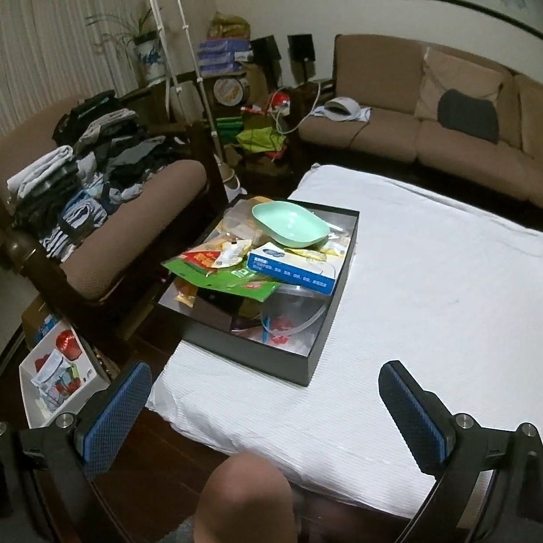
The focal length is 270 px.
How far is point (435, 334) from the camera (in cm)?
44.5
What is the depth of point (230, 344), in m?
0.416
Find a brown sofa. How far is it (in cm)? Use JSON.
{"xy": [461, 150], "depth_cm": 92.4}
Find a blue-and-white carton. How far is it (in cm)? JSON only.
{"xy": [293, 267], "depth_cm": 37.3}
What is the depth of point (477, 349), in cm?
40.3
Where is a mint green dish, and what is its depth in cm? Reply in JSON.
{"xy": [288, 223], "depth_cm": 47.5}
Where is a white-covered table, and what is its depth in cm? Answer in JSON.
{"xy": [443, 283], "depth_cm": 51.2}
